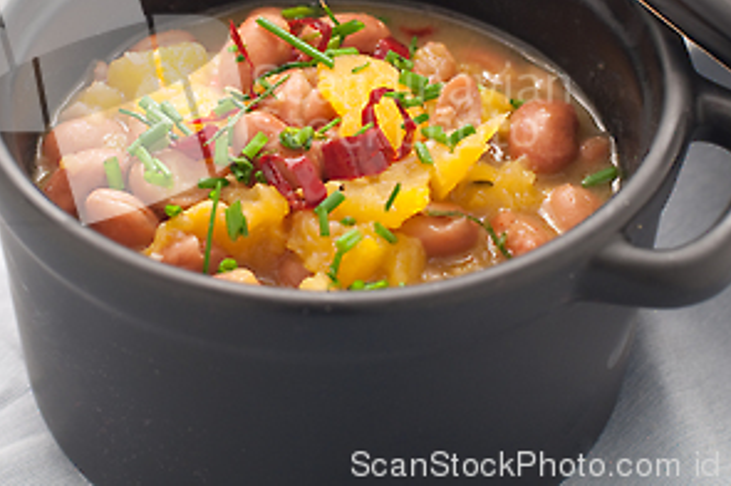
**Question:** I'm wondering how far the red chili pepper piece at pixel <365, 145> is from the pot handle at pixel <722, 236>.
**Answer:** about 68 mm

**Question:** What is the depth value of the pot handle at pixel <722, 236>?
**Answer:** about 274 mm

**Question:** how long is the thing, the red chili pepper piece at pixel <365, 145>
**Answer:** about 18 mm

